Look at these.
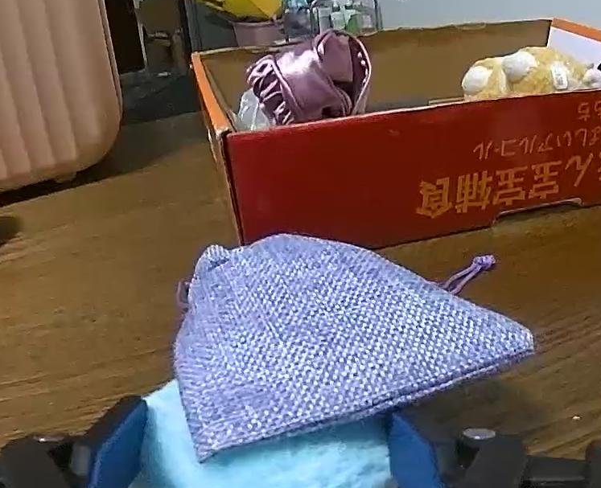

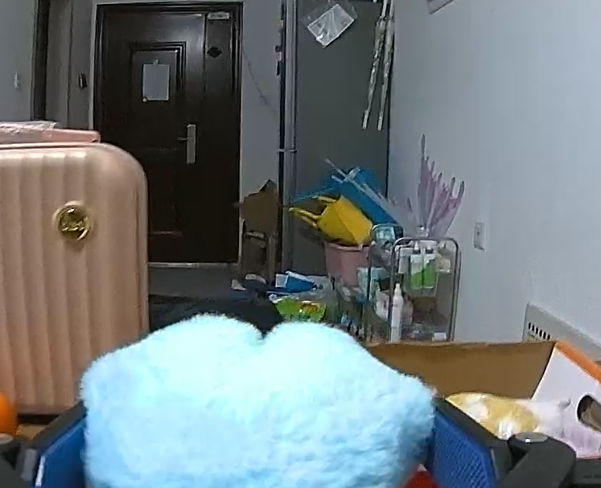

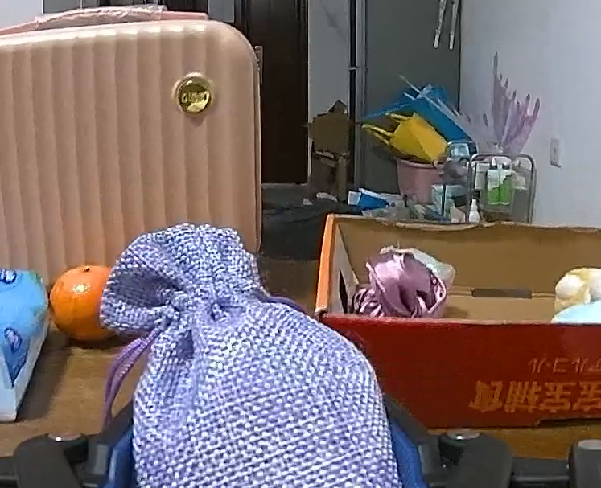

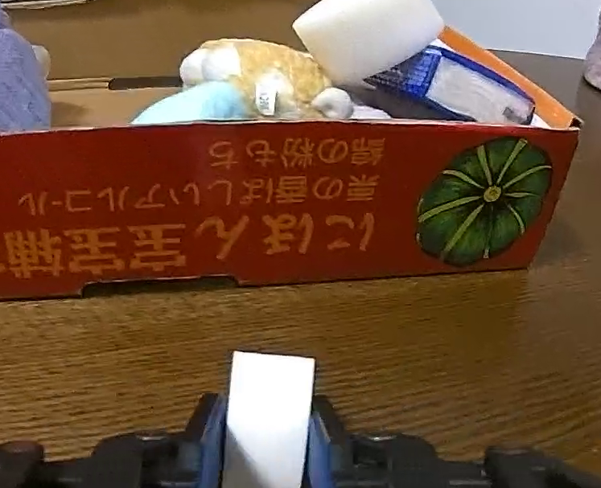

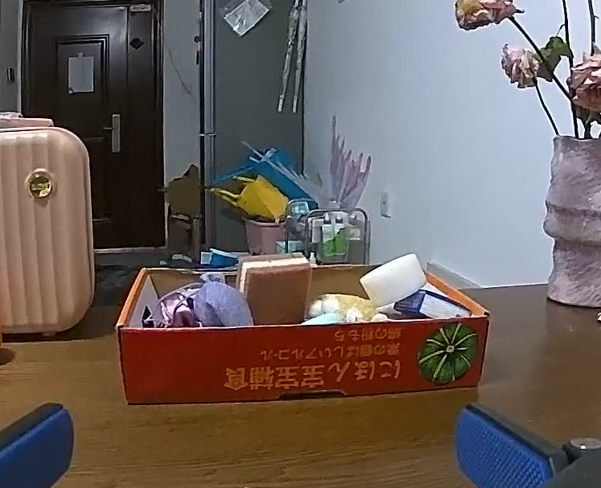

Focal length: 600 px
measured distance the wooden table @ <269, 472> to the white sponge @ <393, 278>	238 millimeters
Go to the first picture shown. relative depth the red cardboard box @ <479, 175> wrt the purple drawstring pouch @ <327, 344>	145 millimeters
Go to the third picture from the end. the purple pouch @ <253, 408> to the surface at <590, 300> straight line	344 millimeters
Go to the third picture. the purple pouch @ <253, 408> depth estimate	111 millimeters
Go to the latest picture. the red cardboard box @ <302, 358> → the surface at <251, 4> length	2978 millimeters
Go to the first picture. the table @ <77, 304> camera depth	280 millimeters
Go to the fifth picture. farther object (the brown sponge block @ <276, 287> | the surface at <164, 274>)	the surface at <164, 274>
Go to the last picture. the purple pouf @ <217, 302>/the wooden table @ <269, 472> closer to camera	the wooden table
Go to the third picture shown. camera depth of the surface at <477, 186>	2024 millimeters
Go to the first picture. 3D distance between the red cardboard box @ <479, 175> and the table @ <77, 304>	208 millimeters
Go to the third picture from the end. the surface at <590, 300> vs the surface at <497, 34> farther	the surface at <497, 34>
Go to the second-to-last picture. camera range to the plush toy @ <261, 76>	238 millimeters
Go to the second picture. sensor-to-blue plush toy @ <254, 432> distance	109 millimeters
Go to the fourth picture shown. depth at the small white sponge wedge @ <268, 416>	137 millimeters
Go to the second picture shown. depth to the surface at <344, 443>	112 millimeters
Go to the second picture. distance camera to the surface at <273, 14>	4608 millimeters
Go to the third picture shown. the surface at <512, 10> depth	2175 millimeters
